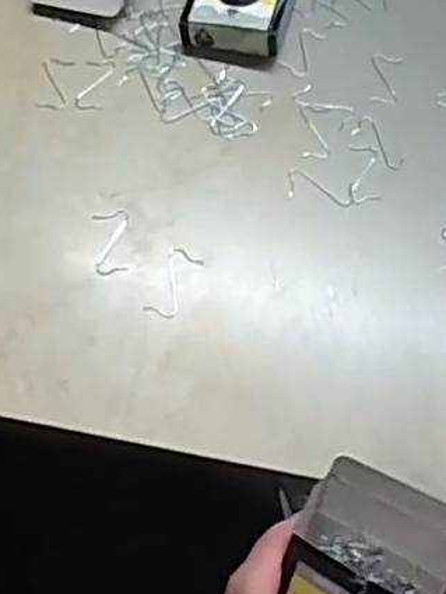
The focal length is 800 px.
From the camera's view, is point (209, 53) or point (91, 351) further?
point (209, 53)

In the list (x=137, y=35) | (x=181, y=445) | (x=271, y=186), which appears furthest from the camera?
(x=137, y=35)

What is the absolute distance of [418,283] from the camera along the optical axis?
0.386 meters

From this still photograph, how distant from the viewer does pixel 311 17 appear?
1.495 feet

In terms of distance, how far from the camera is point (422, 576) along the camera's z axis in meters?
0.305

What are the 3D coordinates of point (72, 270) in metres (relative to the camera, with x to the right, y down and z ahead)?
(-0.072, -0.013, 0.388)

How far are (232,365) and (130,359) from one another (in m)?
0.046

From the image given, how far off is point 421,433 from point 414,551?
6.3 cm

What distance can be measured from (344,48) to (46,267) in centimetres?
20.9

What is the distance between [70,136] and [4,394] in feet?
0.459

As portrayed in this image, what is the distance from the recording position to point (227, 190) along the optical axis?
40.7 cm

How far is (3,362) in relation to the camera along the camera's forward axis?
0.372m

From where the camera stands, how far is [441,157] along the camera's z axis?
0.414 m

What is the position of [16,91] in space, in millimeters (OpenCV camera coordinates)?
(-113, -112, 433)

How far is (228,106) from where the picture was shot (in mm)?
427

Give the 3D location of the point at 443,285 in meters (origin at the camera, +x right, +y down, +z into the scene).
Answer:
(0.108, -0.005, 0.386)

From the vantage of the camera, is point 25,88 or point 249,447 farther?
point 25,88

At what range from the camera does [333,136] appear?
0.422 metres

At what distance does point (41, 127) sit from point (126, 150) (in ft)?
0.156

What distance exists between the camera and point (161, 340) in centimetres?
37.3

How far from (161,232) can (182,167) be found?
0.041 metres

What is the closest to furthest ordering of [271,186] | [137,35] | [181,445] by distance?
[181,445]
[271,186]
[137,35]
